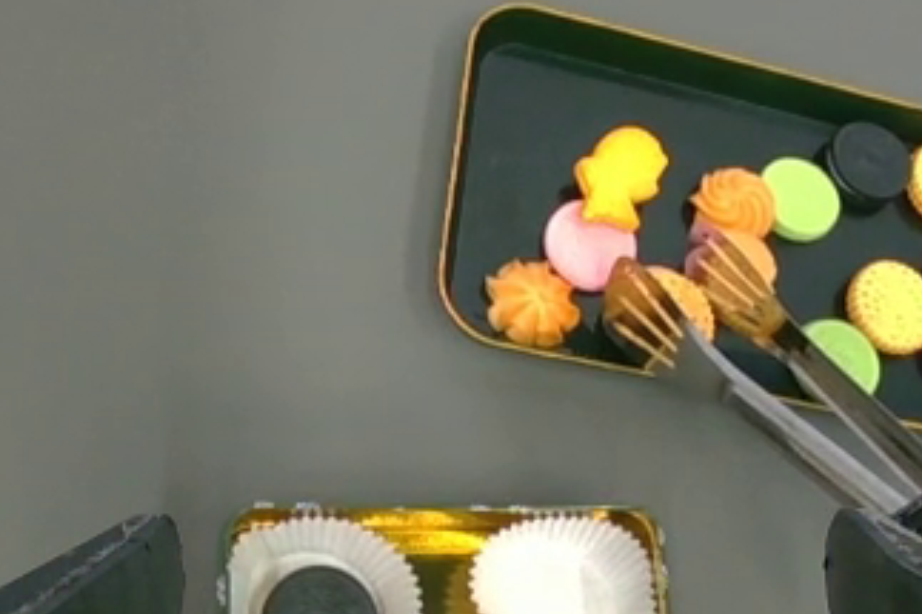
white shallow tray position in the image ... white shallow tray not visible
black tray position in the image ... (x=506, y=84)
